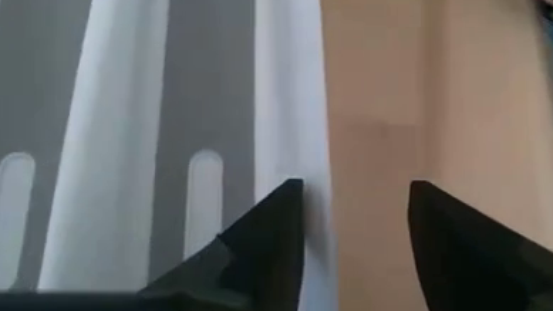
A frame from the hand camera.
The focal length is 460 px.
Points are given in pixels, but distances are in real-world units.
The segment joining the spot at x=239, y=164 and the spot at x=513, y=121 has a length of 0.10 m.
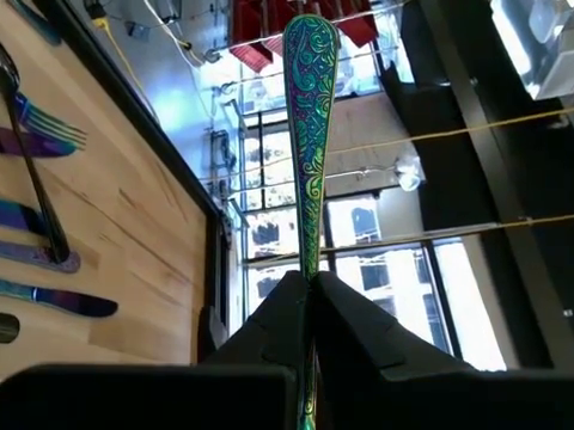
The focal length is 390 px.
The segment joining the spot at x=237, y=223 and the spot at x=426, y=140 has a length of 1.83 m.
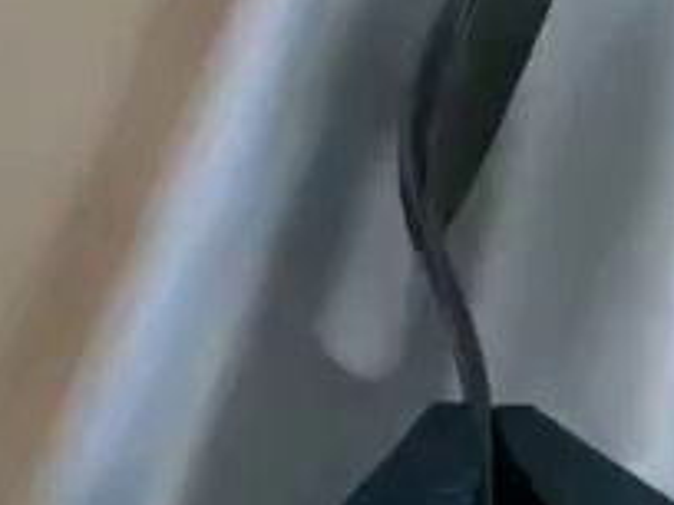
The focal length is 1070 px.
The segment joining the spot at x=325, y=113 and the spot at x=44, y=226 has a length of 0.05 m.
